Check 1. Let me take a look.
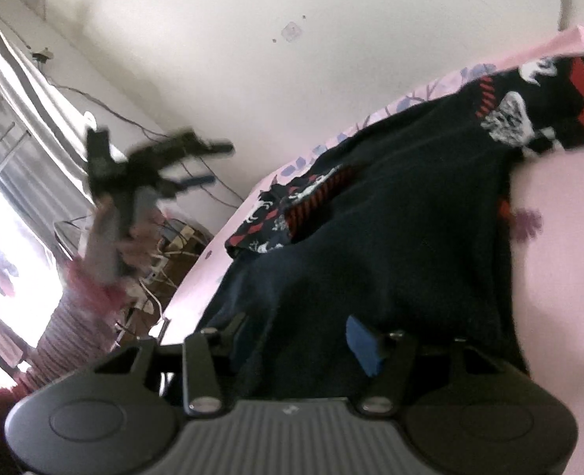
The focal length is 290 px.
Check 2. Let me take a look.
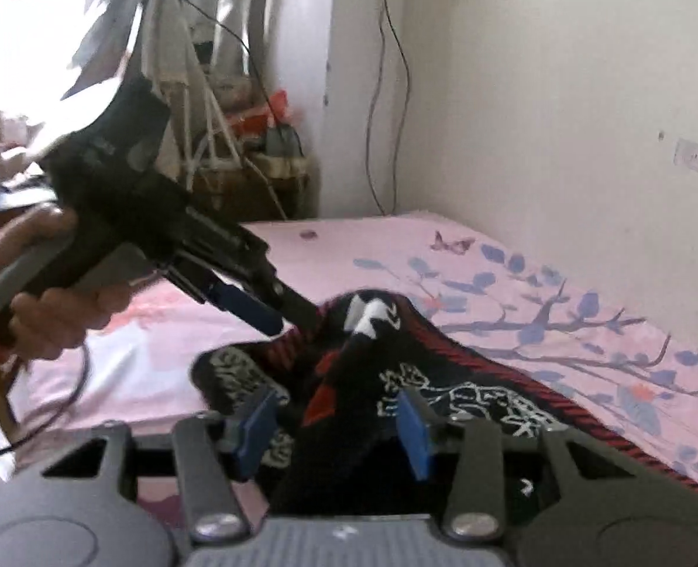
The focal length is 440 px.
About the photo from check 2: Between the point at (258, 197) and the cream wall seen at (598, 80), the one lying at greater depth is the point at (258, 197).
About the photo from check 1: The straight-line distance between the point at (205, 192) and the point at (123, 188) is 60 cm.
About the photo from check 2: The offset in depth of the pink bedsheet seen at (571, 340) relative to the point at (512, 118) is -17 cm.
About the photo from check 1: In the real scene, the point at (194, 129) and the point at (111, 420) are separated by 79 cm, point to point.
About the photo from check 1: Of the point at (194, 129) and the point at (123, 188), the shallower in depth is the point at (123, 188).
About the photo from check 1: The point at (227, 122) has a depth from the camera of 64 cm.
